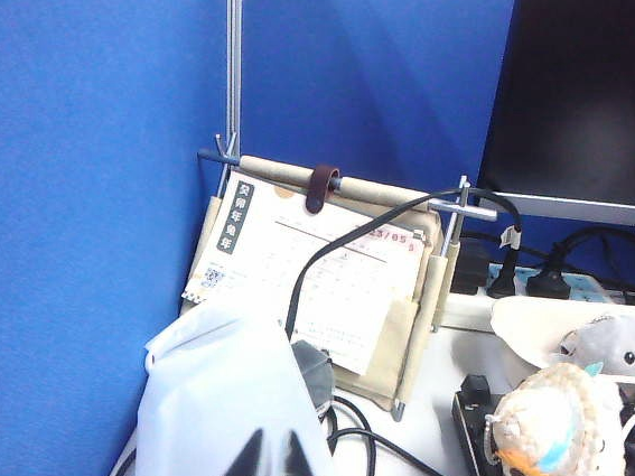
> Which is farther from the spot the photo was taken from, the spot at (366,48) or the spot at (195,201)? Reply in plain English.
Of the spot at (366,48) and the spot at (195,201), the more distant from the viewpoint is the spot at (366,48).
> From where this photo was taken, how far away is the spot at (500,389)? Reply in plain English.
From the lens, the spot at (500,389) is about 16.1 in away.
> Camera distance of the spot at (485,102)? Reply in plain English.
The estimated depth of the spot at (485,102) from the camera is 20.4 in.
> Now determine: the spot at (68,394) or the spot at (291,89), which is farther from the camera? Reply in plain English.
Of the spot at (68,394) and the spot at (291,89), the one with the larger depth is the spot at (291,89).
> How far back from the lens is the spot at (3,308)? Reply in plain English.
The distance from the camera to the spot at (3,308) comes out to 7.6 in.
